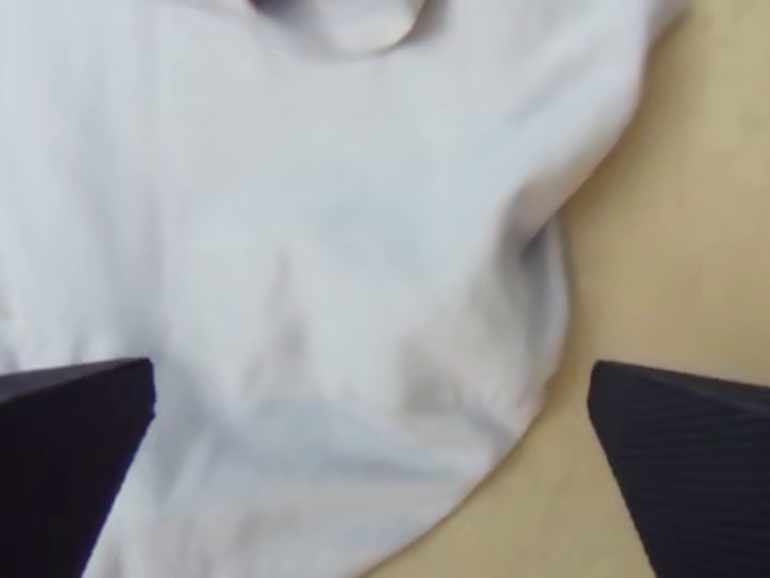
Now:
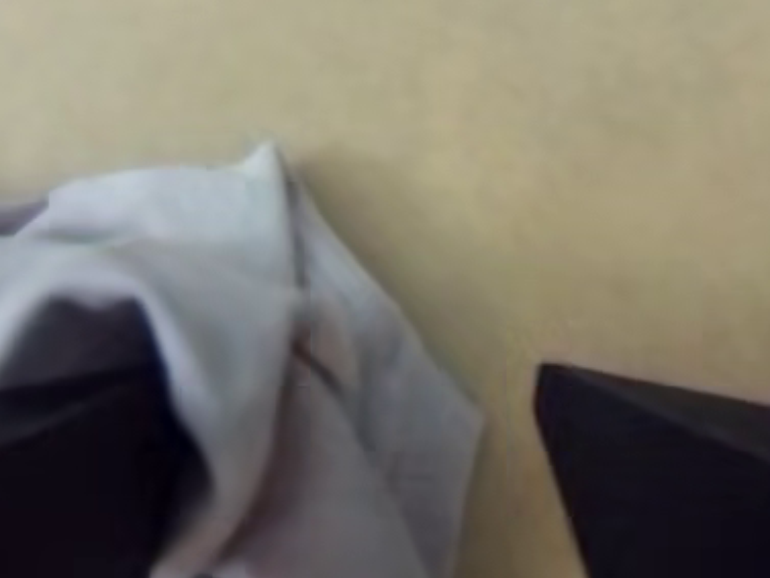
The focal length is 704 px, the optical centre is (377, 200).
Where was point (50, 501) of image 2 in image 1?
on the gripper
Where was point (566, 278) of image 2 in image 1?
out of view
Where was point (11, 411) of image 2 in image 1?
on the gripper
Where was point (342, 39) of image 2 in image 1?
out of view
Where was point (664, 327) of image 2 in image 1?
out of view
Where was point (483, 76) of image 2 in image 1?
out of view
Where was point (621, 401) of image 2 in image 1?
on the gripper
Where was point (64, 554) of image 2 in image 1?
on the gripper
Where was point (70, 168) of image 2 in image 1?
out of view
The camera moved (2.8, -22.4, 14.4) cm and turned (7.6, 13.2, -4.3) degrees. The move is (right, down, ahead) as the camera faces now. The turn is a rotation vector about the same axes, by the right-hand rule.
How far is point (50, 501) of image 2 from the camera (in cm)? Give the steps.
Same point in image 1: it moves with the camera, so can't triangulate
Depth ≈ 5.9 cm
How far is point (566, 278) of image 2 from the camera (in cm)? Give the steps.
Same point in image 1: out of view, so can't triangulate
Depth ≈ 16.3 cm
